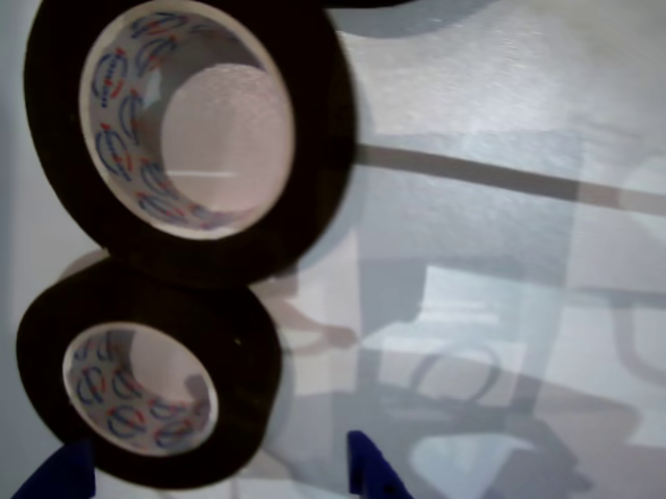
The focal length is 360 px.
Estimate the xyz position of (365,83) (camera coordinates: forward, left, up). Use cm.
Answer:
(7.8, -0.8, 3.7)

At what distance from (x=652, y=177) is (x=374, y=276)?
0.216ft

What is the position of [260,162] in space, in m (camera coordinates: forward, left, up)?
(0.087, 0.017, 0.022)

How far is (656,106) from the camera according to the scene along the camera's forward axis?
0.075 meters

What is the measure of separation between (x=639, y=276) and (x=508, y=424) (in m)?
0.053

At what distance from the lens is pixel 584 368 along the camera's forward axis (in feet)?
0.318

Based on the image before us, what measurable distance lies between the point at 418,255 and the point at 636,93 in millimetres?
56

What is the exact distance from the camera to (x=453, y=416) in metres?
0.106

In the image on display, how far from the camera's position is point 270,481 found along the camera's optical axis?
0.125 meters

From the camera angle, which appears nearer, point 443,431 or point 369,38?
point 369,38

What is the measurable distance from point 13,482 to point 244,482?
104 mm

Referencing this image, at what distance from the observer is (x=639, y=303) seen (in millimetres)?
89

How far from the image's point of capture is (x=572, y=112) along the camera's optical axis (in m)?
0.077

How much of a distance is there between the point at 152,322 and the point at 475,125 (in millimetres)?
88

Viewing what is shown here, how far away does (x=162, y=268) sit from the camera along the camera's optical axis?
85 mm

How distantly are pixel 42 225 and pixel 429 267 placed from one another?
0.105 m

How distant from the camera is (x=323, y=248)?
0.305ft

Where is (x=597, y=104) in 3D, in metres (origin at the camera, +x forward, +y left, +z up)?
(0.076, -0.056, 0.032)

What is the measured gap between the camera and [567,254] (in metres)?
0.087
